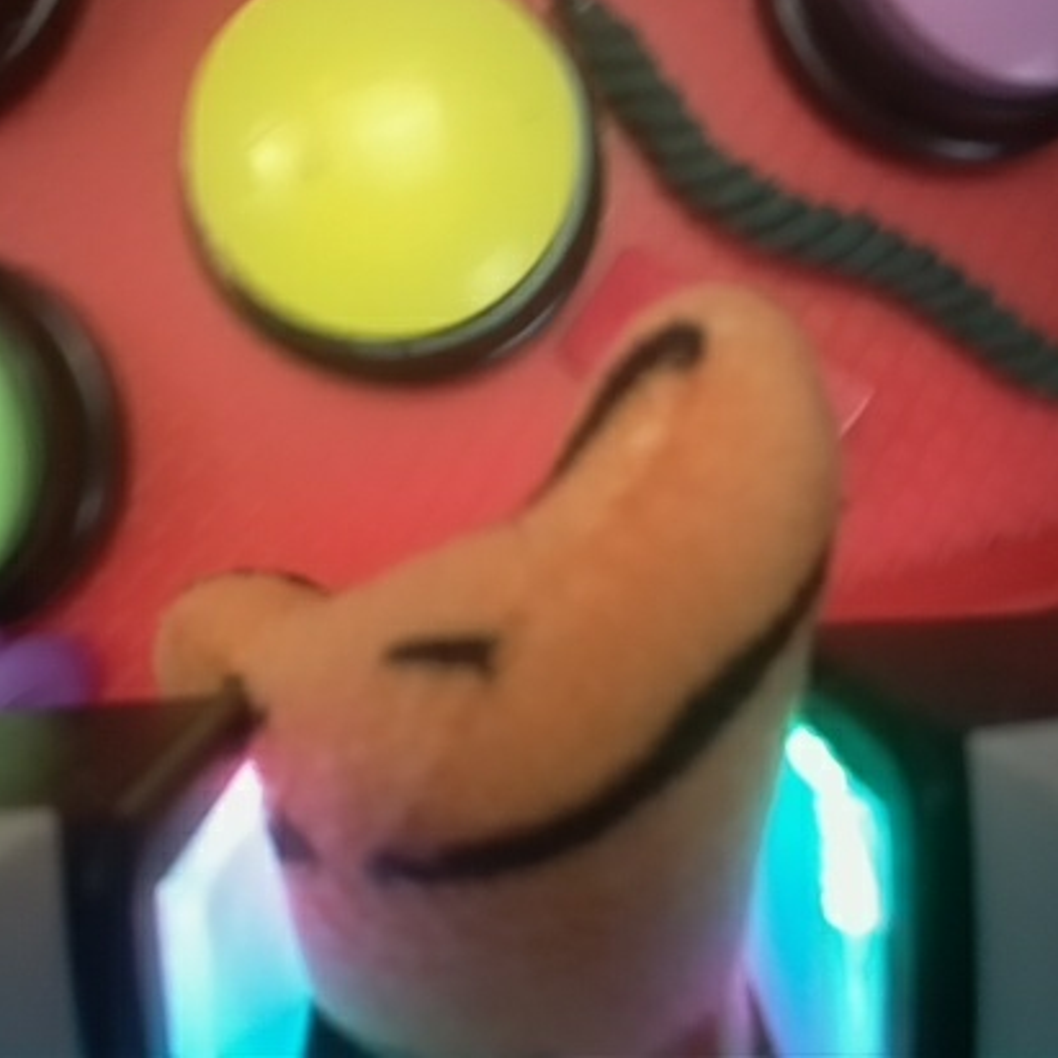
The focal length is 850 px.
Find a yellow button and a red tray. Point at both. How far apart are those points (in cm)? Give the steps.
Yellow button: pixel (389, 137), depth ≈ 14.6 cm
Red tray: pixel (997, 503), depth ≈ 19.0 cm
Gap in the image plane ≈ 14.8 cm
Depth gap = 19.0 − 14.6 = 4.4 cm
Distance = √(gap in the image plane² + depth gap²) = √(14.8² + 4.4²) = 15.4 cm
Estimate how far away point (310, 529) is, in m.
0.188
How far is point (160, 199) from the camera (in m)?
0.182
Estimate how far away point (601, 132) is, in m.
0.169
